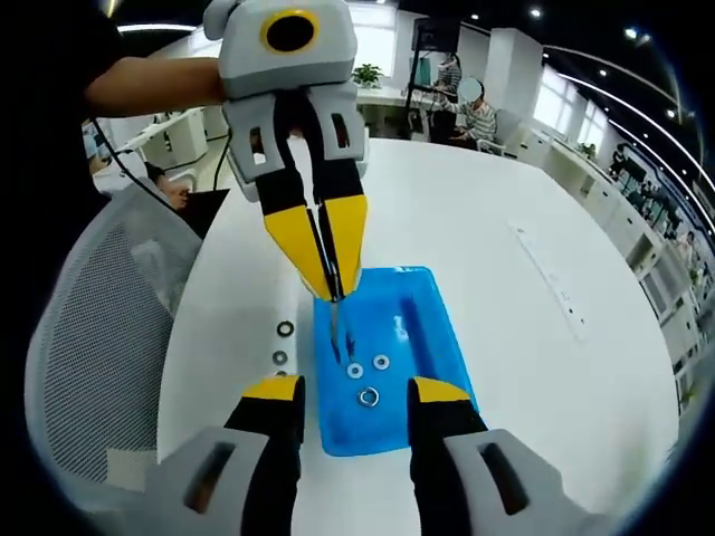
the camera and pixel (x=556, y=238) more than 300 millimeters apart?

Yes.

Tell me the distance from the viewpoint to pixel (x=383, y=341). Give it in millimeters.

241 millimeters.

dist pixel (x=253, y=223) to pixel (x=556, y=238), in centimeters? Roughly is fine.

65 centimeters.

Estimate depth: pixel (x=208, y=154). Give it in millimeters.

2515 millimeters.

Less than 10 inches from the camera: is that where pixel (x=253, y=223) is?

No.

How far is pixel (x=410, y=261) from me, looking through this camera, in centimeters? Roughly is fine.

32 centimeters.

